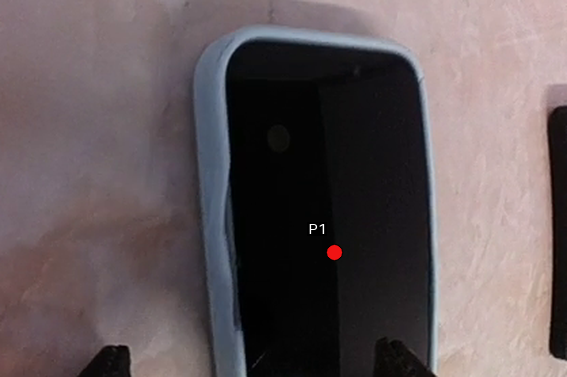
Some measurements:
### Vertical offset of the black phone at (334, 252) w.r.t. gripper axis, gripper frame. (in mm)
Estimate: 7 mm up.

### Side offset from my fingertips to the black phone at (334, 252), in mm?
Estimate: 21 mm to the right.

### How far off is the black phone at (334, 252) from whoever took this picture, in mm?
118 mm.

